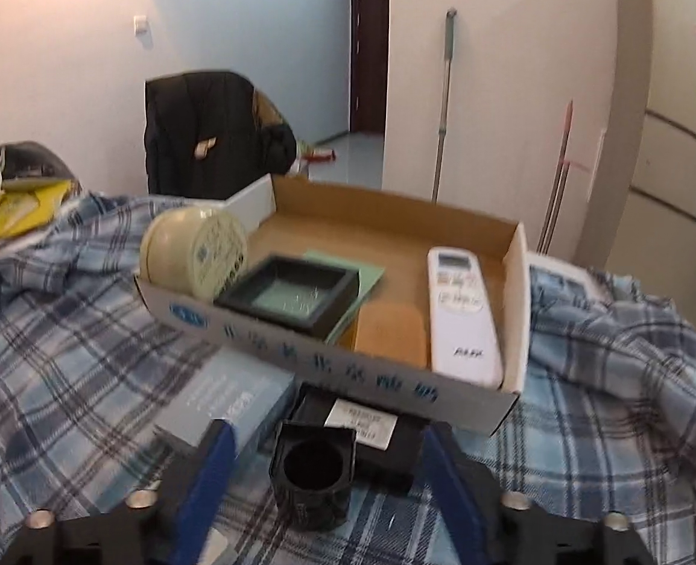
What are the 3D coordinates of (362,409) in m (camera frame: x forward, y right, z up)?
(0.171, 0.008, -0.061)

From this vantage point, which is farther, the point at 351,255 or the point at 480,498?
the point at 351,255

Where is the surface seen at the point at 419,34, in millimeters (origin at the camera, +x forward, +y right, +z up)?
(1298, 314, 1060)

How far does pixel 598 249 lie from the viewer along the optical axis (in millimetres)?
1116

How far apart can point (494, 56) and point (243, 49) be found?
1873mm

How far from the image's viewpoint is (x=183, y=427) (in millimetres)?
151

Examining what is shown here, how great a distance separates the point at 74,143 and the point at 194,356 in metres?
1.813

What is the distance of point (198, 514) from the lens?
0.067 metres

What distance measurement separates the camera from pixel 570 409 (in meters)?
0.193

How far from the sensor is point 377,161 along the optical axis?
327.6 cm

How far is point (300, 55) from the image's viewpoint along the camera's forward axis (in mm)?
2948

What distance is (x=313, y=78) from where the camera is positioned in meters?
3.276

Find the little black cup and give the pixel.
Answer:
[318, 485]

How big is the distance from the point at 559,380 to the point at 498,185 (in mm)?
1455

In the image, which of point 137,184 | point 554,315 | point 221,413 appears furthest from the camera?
point 137,184

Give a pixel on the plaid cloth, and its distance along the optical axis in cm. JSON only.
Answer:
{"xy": [43, 363], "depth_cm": 19.4}

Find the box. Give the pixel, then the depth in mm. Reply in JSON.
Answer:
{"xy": [326, 371], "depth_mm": 192}

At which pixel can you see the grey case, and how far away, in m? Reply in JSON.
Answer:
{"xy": [230, 404], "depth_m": 0.165}

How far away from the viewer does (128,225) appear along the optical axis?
0.330 metres

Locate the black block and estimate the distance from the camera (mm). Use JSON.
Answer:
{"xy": [375, 432], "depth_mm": 160}

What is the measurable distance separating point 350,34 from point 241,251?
453.0cm

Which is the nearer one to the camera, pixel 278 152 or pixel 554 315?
pixel 554 315
